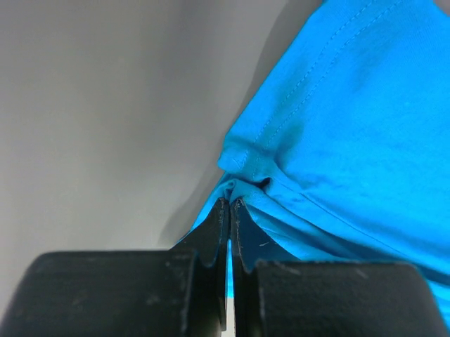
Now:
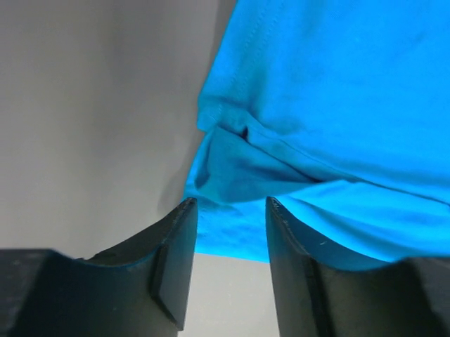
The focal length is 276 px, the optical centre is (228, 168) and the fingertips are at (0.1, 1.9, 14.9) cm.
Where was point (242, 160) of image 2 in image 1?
[256, 209]
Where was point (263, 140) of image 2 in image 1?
[282, 192]
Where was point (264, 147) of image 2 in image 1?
[282, 200]
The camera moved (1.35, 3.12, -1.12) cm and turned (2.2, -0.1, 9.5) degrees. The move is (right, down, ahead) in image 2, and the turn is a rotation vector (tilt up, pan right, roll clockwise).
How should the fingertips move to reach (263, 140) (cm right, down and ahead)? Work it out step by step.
In image 1: (282, 192)
Lens distortion: small
Without the rotation = (282, 192) rotated by (-2.2, 0.1, -9.5) degrees = (287, 193)
Shift in y = 193 - 140 = 53 px
Pixels from centre = 193 - 168 = 25 px
Depth = (focal length * move down - pixels from centre * move ahead) / shift = (276 * 3.12 - 25 * (-1.12)) / 53 = (861.12 - (-28)) / 53 = 889.12 / 53 = 16.8 cm
Right of the camera = (x - centre x) * depth / focal length = (263 - 228) * 16.8 / 276 = 2.1 cm
Down from the camera = (y - centre y) * depth / focal length = (140 - 168) * 16.8 / 276 = -1.7 cm
Offset = (right, down, depth) - fingertips = (2.1, -1.7, 16.8) - (0.1, 1.9, 14.9) = (2.0, -3.6, 1.9) cm
Is that point where the fingertips would close? no
